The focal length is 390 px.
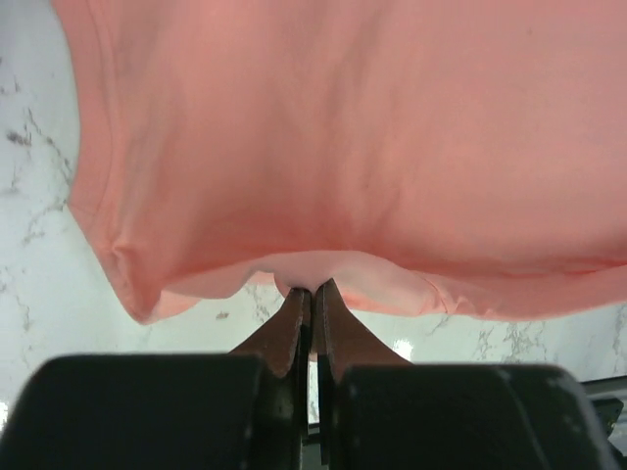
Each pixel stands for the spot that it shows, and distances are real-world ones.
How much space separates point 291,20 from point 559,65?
0.783 feet

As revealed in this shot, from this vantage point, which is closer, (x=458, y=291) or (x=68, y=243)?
(x=68, y=243)

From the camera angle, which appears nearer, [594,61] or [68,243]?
[68,243]

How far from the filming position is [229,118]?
10.85 inches

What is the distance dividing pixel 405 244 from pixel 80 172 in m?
0.261

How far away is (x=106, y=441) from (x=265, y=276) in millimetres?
299

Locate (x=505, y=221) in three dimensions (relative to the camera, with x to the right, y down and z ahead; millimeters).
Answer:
(181, -14, 372)

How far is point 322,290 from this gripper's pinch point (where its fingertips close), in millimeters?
23

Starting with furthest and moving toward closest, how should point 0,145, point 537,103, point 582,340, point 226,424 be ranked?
point 582,340
point 537,103
point 0,145
point 226,424

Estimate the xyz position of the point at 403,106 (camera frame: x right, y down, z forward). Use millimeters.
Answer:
(67, -104, 306)

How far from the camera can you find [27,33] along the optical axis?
0.749ft

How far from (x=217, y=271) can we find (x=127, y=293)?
0.069 metres

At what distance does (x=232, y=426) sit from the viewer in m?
0.031

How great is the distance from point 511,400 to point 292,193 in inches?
11.13

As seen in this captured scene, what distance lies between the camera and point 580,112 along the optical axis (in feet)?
1.160

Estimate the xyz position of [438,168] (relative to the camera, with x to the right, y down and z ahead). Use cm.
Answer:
(10.4, -5.9, 33.4)

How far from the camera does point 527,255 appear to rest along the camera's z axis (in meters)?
0.391

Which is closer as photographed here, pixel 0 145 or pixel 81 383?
pixel 81 383

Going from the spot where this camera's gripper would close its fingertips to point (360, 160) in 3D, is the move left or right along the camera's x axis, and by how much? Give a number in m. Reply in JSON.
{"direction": "right", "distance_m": 0.035}

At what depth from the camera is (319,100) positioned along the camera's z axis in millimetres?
287

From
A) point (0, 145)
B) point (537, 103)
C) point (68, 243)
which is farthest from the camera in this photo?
point (537, 103)

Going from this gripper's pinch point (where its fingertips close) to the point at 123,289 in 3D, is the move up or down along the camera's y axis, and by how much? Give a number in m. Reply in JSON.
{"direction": "down", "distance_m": 0.022}

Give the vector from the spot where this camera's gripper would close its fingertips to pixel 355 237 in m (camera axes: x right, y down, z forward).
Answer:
(0.033, -0.018, 0.185)

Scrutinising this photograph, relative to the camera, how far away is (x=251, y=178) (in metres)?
0.295

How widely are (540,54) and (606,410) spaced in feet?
1.635

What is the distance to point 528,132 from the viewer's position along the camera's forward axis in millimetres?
346

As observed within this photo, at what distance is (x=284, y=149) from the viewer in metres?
0.294
